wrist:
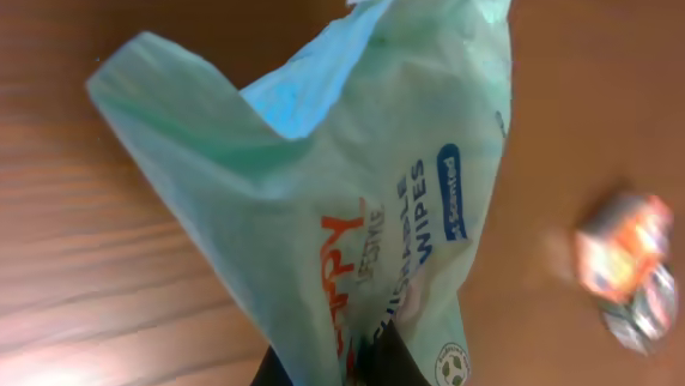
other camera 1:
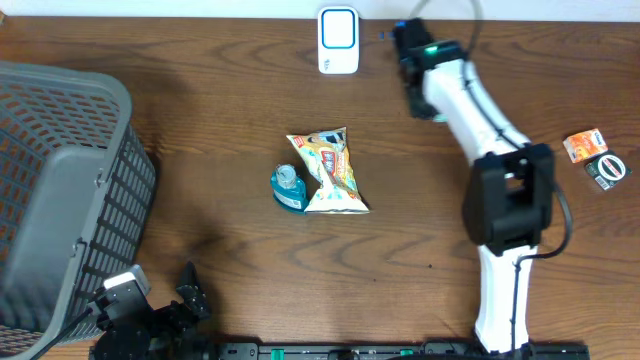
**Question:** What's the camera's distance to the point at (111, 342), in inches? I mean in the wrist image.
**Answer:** 5.7 in

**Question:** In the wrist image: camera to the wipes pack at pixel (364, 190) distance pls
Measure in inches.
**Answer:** 2.9 in

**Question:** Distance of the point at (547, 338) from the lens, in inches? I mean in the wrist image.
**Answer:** 11.9 in

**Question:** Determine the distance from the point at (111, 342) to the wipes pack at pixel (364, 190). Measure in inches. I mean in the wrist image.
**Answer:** 5.1 in

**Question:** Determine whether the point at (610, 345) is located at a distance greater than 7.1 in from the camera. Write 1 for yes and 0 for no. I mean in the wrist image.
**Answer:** 1

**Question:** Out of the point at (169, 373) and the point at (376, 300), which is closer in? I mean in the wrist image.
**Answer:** The point at (376, 300)

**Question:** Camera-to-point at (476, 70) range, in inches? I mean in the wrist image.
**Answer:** 3.9 in

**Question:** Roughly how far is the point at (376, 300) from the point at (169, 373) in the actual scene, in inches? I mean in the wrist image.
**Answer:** 4.8 in

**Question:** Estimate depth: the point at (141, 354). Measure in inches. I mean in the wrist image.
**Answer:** 5.9 in

